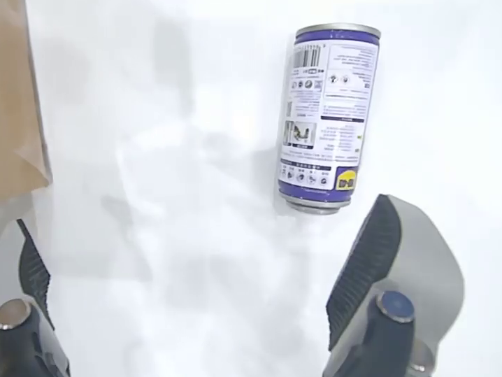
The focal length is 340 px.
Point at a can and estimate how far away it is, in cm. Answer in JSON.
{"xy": [334, 59], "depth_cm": 17.1}
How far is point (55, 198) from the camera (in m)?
0.267
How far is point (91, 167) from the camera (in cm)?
25.6
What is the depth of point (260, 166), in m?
0.234
